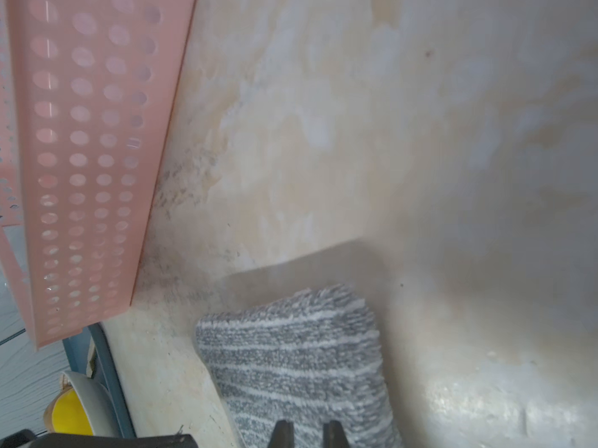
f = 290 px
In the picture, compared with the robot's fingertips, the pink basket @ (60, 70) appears higher.
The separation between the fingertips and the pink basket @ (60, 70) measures 19.2cm.
